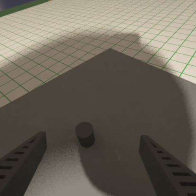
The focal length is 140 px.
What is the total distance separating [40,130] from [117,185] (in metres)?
0.099

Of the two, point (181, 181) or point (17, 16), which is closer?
point (181, 181)

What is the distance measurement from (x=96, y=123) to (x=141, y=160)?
5.9 cm

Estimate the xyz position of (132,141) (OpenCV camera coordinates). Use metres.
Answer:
(0.035, 0.044, 0.140)

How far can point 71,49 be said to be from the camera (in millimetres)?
287

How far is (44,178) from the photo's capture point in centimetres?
12.1

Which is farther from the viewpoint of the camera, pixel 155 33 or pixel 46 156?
pixel 155 33

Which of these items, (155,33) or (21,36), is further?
(21,36)

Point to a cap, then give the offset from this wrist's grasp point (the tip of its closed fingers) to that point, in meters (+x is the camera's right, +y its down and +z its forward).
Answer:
(85, 134), offset (-0.007, -0.001, 0.017)

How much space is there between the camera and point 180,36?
0.288 meters

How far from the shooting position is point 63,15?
45.5cm

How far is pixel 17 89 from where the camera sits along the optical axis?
8.24 inches

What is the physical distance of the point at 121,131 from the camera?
148 mm

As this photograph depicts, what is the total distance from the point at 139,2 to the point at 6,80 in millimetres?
499

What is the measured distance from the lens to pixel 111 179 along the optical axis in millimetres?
118

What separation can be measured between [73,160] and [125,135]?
5.9 centimetres

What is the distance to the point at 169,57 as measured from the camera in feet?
0.784

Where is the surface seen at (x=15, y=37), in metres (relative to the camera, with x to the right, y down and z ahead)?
(-0.224, -0.166, 0.360)
